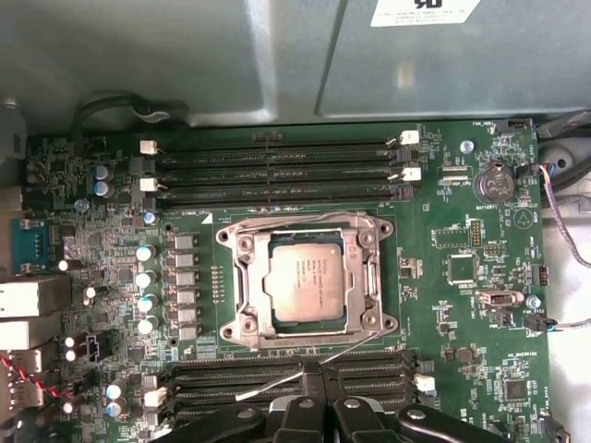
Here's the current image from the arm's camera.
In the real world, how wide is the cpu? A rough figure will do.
Maybe 4 centimetres.
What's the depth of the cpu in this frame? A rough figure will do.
Close to 21 centimetres.
